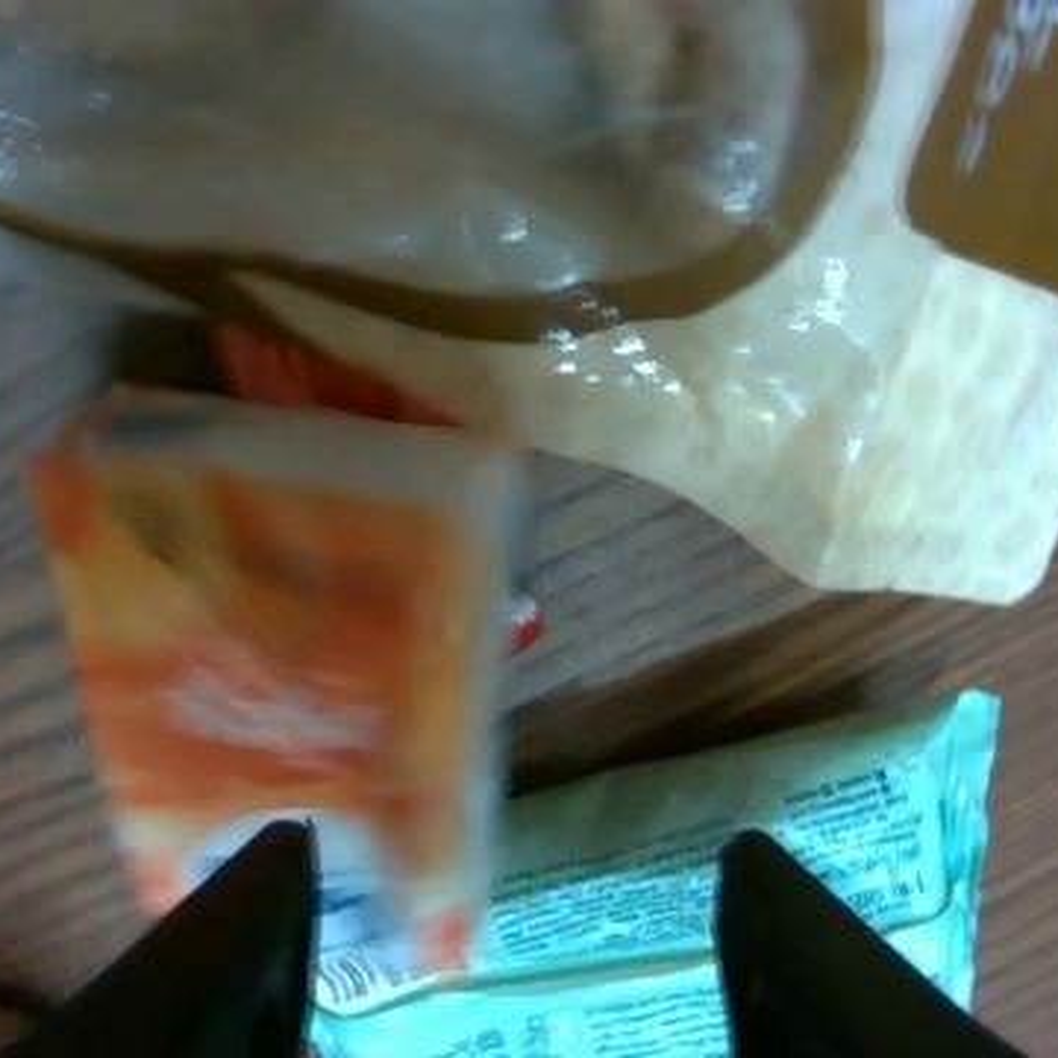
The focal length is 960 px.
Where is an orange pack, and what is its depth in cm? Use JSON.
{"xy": [277, 548], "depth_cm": 10.0}
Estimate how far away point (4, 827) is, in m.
0.152
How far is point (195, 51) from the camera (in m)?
0.088
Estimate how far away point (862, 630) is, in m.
0.168
